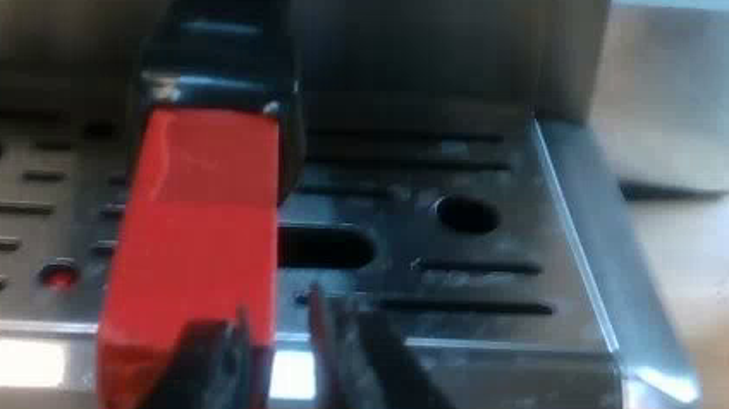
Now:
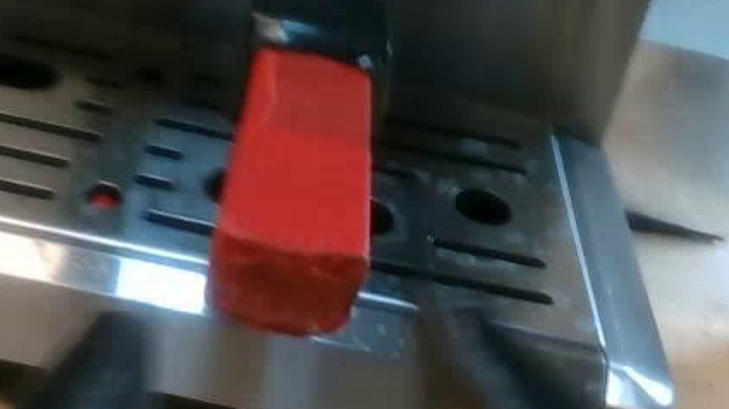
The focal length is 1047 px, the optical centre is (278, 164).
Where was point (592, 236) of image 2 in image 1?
[588, 228]
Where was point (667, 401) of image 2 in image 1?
[691, 395]
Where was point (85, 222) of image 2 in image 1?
[39, 309]
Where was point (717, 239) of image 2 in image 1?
[723, 195]
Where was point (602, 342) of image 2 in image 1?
[612, 347]
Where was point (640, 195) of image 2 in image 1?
[635, 163]
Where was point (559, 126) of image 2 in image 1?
[541, 110]
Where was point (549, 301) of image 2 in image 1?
[550, 311]
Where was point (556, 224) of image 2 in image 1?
[548, 220]
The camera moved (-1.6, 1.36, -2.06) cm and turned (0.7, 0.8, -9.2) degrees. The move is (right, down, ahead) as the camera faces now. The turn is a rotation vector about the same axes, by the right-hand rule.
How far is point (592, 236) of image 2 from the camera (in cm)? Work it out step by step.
In image 1: (588, 228)
Lens distortion: small
With the camera's turn undone = (588, 228) rotated by (-0.7, -0.8, 9.2) degrees = (557, 288)
Shift in y = 288 - 236 = 52 px
Pixels from centre = 288 - 164 = 124 px
Depth = (focal length × move down - pixels from centre × move ahead) / shift = (1047 × 1.36 - 124 × (-2.06)) / 52 = (1423.92 - (-255.44)) / 52 = 1679.36 / 52 = 32.3 cm
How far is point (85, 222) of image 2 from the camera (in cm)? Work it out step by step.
In image 1: (39, 309)
Lens distortion: small
With the camera's turn undone = (39, 309) rotated by (-0.7, -0.8, 9.2) degrees = (2, 281)
Shift in x = 2 - 85 = -83 px
Pixels from centre = 2 - 278 = -276 px
Depth = (focal length × move right - pixels from centre × move ahead) / shift = (1047 × (-1.6) - (-276) × (-2.06)) / (-83) = (-1675.2 - 568.56) / (-83) = -2243.76 / (-83) = 27.0 cm
